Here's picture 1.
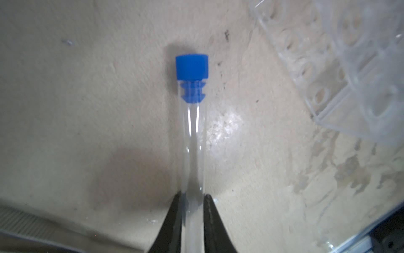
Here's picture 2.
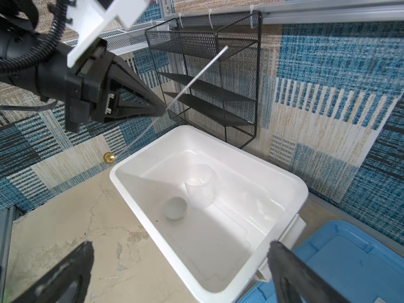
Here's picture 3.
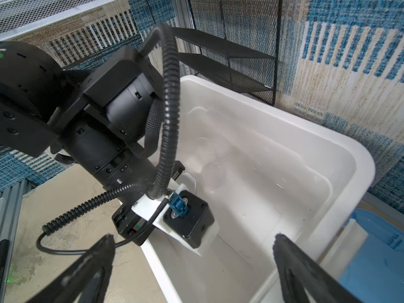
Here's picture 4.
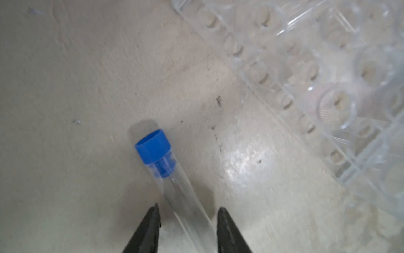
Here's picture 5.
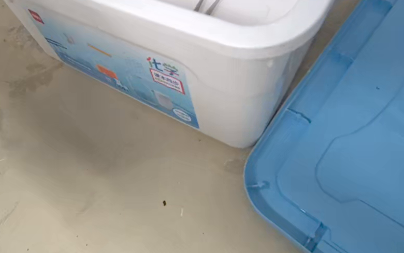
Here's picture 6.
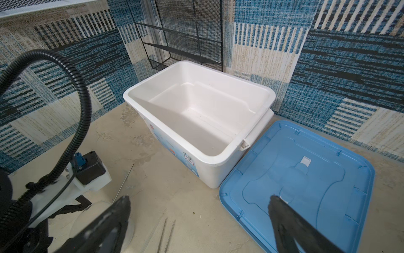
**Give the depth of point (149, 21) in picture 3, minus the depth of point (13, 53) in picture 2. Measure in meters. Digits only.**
0.40

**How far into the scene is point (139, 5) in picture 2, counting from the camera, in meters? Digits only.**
0.14

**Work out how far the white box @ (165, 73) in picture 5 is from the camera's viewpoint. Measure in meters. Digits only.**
0.27

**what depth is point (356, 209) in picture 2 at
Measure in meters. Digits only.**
0.46

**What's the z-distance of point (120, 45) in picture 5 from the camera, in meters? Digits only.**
0.26

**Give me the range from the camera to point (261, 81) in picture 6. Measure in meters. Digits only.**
0.52

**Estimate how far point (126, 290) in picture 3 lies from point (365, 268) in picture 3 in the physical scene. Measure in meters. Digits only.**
0.40

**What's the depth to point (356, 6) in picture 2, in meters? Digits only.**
0.28

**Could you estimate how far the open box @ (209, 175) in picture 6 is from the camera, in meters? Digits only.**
0.28

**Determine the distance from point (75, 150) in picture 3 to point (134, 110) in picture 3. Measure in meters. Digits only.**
0.07

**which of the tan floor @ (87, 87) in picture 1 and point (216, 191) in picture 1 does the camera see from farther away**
point (216, 191) in picture 1

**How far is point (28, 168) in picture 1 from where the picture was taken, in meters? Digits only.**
0.07

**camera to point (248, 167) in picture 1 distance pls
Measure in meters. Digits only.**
0.10

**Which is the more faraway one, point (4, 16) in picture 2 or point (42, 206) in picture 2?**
point (42, 206) in picture 2

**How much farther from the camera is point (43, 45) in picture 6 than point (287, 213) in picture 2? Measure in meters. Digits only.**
0.19

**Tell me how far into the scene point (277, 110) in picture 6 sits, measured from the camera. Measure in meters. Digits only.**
0.54

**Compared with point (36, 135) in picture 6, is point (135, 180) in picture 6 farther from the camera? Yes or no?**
No

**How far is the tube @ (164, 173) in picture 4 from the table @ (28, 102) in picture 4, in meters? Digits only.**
0.08

